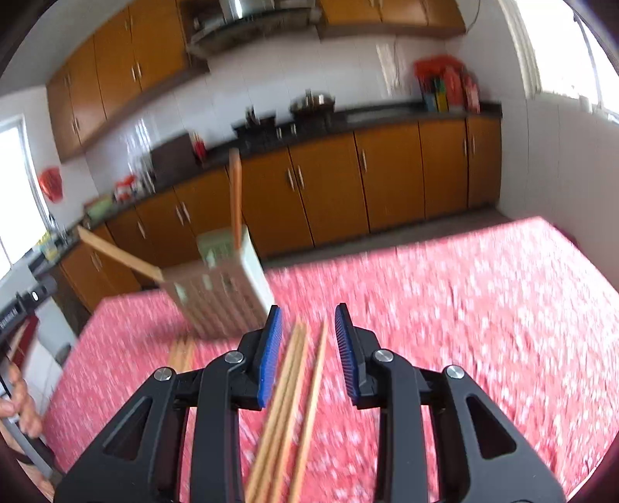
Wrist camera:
Let me know whether the spot at x=345, y=237 is farther from the camera than 100 centimeters. True or false?
=> True
Work out how far the spot at x=405, y=231 is from the camera's viewpoint.
=> About 156 centimeters
Is the spot at x=199, y=345 less than 10 centimeters out from the lens? True or false?
=> False
